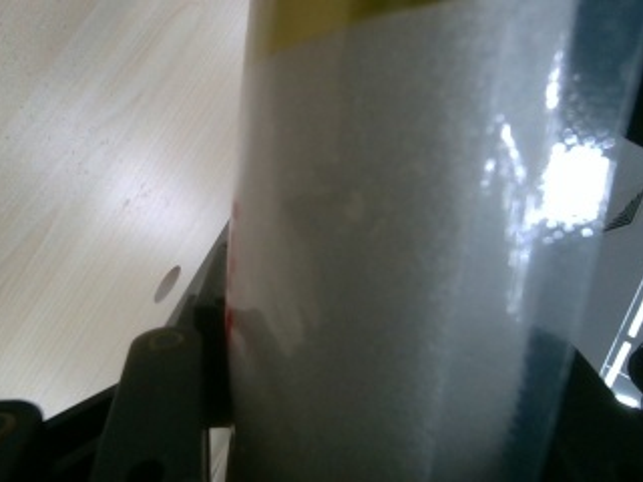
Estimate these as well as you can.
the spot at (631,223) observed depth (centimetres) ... 163.4
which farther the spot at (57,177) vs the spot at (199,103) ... spot at (199,103)
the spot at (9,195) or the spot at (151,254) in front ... spot at (9,195)
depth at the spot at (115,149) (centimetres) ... 26.8
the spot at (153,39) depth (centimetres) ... 24.9
